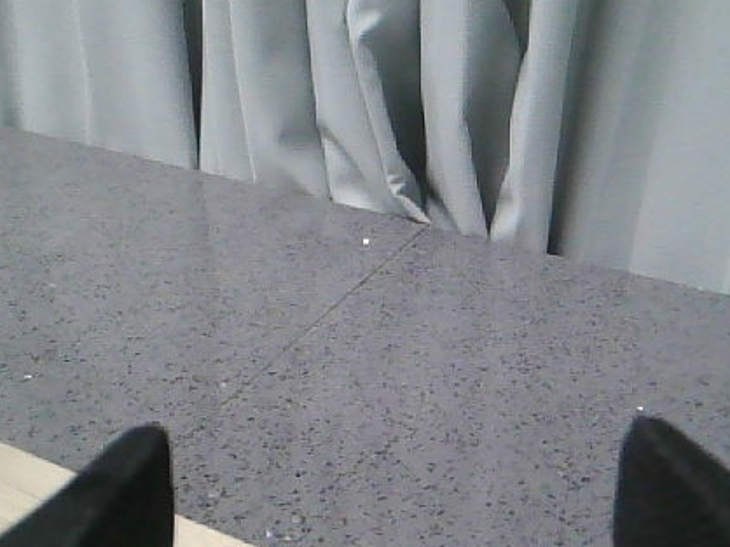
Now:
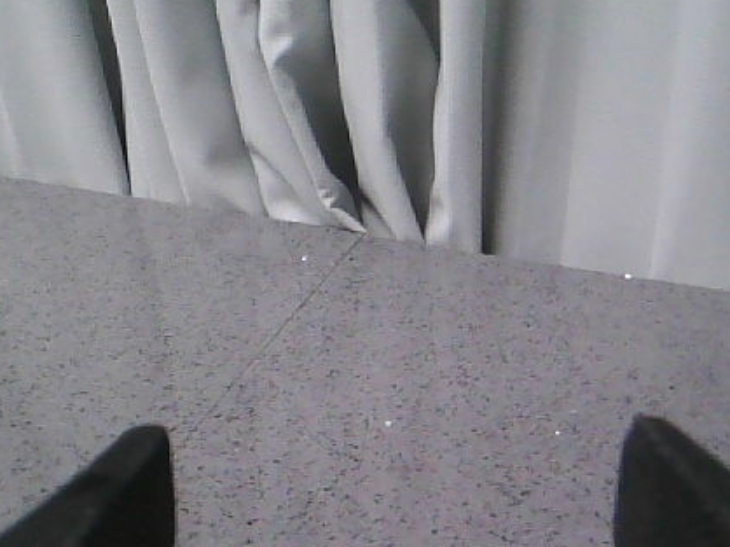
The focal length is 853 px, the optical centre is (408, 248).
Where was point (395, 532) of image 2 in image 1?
[447, 500]
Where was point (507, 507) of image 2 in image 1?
[566, 491]
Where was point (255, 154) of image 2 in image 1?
[327, 136]
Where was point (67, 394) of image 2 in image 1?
[122, 338]
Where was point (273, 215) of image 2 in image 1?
[337, 199]
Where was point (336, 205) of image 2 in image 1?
[403, 192]
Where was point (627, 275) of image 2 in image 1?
[699, 287]
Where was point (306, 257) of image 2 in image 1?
[368, 241]
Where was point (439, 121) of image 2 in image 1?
[518, 112]
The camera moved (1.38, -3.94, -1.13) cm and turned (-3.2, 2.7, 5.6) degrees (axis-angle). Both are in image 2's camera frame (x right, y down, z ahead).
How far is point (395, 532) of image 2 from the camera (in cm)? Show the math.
In image 1: (447, 500)
Lens distortion: small
With the camera's turn undone = (447, 500) rotated by (3.2, -2.7, -5.6) degrees = (428, 446)
Parallax in y = 446 - 532 = -86 px
Pixels from centre = 446 - 248 = 198 px
Depth = (focal length × move down - pixels from centre × move ahead) / parallax = (853 × (-3.94) - 198 × (-1.13)) / (-86) = (-3360.82 - (-223.74)) / (-86) = -3137.08 / (-86) = 36.5 cm
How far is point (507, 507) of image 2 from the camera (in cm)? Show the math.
In image 1: (566, 491)
Lens distortion: small
With the camera's turn undone = (566, 491) rotated by (3.2, -2.7, -5.6) degrees = (543, 424)
Parallax in y = 424 - 507 = -83 px
Pixels from centre = 424 - 248 = 176 px
Depth = (focal length × move down - pixels from centre × move ahead) / parallax = (853 × (-3.94) - 176 × (-1.13)) / (-83) = (-3360.82 - (-198.88)) / (-83) = -3161.94 / (-83) = 38.1 cm
